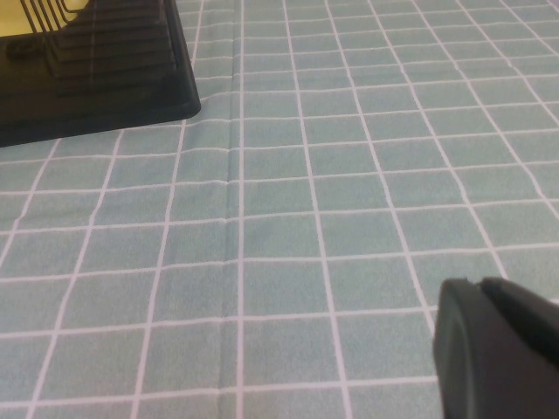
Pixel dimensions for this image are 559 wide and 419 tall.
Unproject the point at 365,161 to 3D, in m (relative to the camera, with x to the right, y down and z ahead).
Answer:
(0.065, -0.038, 0.370)

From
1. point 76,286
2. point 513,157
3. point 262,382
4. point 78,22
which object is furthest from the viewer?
point 78,22

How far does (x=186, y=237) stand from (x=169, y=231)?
13 millimetres

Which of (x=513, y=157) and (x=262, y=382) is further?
(x=513, y=157)

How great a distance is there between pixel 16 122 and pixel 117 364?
0.237m

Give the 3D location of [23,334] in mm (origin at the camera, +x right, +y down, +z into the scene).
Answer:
(-126, 61, 270)

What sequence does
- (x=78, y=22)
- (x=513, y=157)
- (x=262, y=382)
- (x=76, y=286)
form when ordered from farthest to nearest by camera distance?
(x=78, y=22) > (x=513, y=157) > (x=76, y=286) > (x=262, y=382)

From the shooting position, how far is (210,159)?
380mm

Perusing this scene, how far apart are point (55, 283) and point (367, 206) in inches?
7.46

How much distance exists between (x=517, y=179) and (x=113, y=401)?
0.276 m

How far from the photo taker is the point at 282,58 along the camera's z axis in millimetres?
498

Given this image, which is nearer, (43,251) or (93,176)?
(43,251)

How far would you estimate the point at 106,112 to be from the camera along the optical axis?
411 mm

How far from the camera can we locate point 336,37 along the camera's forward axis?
52.6 cm

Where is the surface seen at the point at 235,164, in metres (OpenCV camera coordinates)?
(-0.026, -0.036, 0.375)

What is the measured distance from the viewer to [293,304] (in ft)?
0.903

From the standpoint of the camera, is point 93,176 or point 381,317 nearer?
point 381,317

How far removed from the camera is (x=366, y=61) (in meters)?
0.485

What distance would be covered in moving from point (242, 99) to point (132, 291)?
21.4 centimetres

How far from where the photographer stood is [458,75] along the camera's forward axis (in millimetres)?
457

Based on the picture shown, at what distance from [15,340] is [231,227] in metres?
0.131

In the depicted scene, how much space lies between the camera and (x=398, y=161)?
0.367 metres

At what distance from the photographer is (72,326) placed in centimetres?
27.3
